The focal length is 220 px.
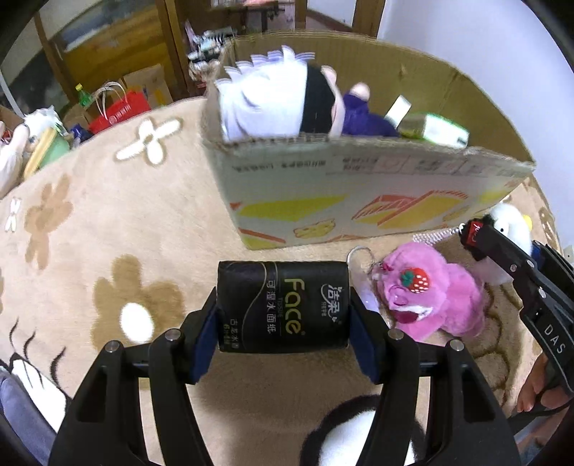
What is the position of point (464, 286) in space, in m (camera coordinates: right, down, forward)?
(0.130, 0.038, 0.117)

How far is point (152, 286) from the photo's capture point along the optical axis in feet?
0.512

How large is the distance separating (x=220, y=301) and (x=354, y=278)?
0.107 m

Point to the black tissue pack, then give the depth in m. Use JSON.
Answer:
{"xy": [283, 305], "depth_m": 0.097}

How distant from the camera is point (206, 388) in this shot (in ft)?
0.417

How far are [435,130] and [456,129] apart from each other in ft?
0.088

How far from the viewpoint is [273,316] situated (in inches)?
3.76

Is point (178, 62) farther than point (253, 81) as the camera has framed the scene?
Yes

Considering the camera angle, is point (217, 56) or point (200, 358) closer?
point (200, 358)

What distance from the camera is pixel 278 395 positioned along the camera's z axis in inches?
5.03

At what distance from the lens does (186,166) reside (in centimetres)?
20.2

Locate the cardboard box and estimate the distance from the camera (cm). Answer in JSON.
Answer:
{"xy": [359, 194], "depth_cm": 10.8}

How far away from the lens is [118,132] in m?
0.233

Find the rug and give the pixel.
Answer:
(90,229)

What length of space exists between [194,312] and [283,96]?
10.5 cm

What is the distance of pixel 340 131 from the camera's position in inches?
4.15

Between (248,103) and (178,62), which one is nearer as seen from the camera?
(248,103)

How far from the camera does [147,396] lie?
118 mm

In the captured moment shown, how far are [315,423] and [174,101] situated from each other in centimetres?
133.4

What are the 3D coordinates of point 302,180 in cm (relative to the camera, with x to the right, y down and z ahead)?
(0.8, -2.3, 9.2)
